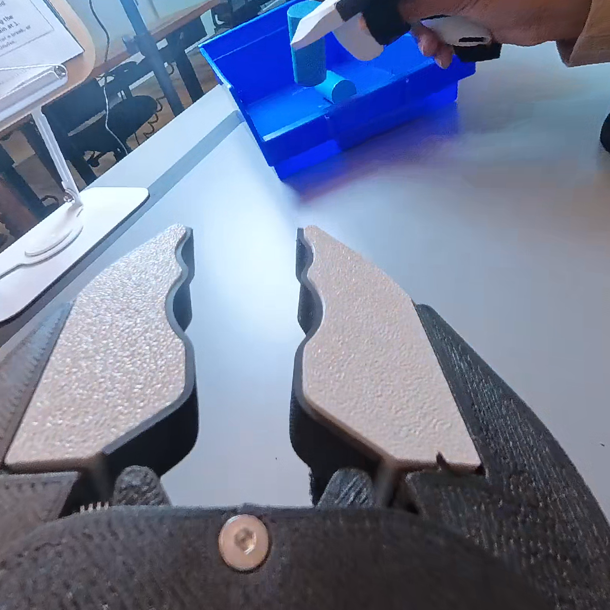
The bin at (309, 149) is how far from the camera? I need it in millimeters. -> 380mm
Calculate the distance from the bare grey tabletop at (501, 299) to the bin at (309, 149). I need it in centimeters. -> 22.4cm
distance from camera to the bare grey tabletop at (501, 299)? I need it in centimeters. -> 24.0cm
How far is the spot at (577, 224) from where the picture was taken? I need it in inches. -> 10.3in
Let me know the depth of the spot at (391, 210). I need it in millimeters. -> 319mm
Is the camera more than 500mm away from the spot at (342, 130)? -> no
